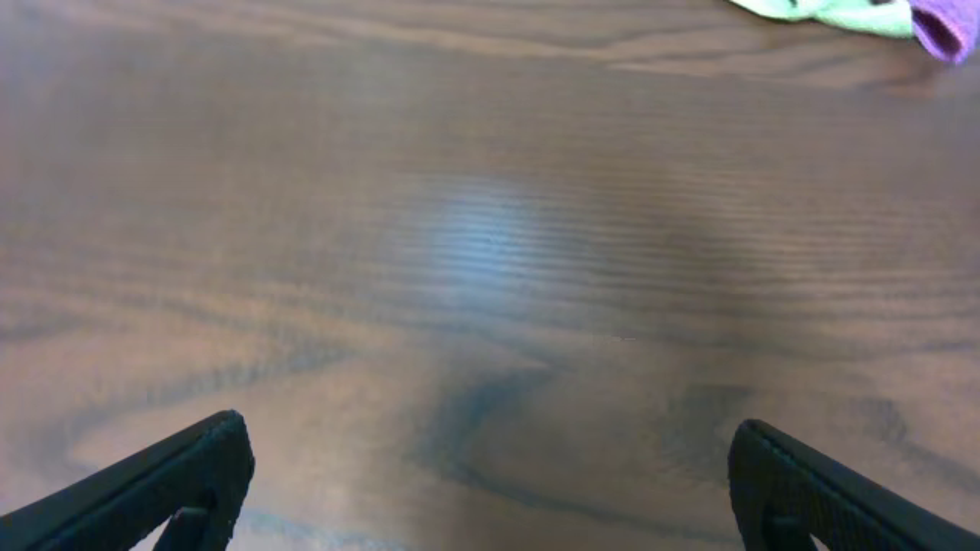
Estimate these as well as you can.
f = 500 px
fingertip-to-purple cloth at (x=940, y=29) lateral offset - 26.2 centimeters right.
approach-axis distance from fingertips to the purple cloth - 24.9 centimeters.
the purple cloth offset above or below gripper aim (wrist camera) - 8.1 centimeters up.
